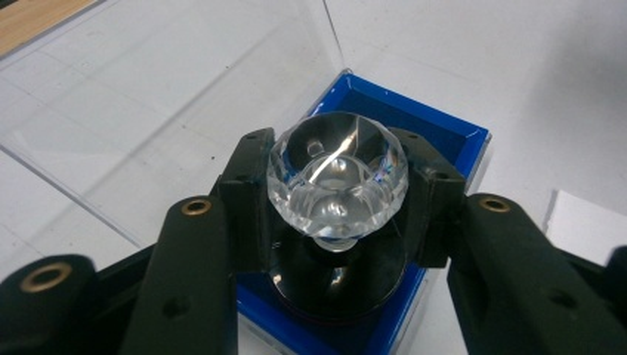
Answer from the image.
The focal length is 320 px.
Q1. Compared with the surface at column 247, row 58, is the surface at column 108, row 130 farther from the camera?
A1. No.

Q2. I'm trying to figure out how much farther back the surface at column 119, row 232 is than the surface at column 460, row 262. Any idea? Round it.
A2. 0.07 metres.

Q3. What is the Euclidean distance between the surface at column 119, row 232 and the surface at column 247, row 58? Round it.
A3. 0.13 metres.

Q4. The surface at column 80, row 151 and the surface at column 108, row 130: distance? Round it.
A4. 0.02 metres.

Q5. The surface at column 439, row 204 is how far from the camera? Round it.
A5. 0.08 metres.

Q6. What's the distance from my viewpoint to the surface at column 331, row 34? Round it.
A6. 0.23 metres.

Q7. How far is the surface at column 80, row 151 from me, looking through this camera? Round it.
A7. 0.18 metres.

